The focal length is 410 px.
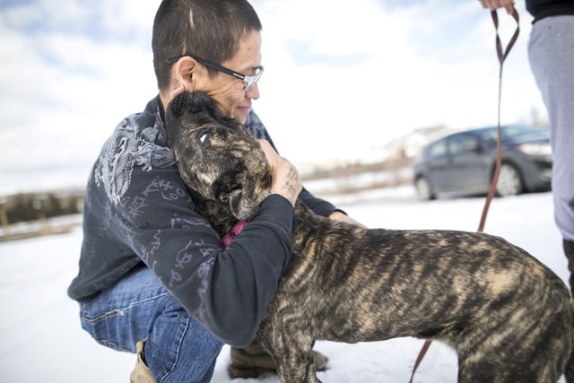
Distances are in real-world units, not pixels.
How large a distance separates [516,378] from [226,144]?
1.67 m

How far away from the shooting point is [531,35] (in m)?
2.89

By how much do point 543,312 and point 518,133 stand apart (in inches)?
355

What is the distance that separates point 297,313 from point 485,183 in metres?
9.63

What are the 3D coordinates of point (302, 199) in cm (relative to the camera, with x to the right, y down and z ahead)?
(12, 6, 304)

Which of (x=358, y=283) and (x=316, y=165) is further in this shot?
(x=316, y=165)

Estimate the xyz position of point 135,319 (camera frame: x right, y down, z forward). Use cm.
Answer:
(-86, 73, 235)

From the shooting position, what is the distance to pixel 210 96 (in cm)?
231

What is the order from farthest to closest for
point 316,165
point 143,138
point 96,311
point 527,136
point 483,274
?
1. point 316,165
2. point 527,136
3. point 96,311
4. point 143,138
5. point 483,274

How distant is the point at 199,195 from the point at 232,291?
66 centimetres

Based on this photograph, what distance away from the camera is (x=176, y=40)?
89.1 inches

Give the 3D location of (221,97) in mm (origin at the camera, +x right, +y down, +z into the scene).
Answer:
(-370, -535, 2346)

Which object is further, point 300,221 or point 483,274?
point 300,221

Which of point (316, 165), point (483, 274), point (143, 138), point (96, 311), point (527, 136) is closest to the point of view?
point (483, 274)

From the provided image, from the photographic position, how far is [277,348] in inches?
79.0

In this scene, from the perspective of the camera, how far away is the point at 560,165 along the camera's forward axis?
9.01ft

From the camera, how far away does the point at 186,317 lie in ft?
7.18

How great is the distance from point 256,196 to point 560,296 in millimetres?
1437

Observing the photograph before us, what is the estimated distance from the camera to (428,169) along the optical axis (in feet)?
39.6

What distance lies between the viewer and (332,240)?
7.06 feet

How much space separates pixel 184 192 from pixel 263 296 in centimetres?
67

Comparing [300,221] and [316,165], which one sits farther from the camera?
[316,165]

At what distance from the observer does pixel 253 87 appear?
2.44 metres
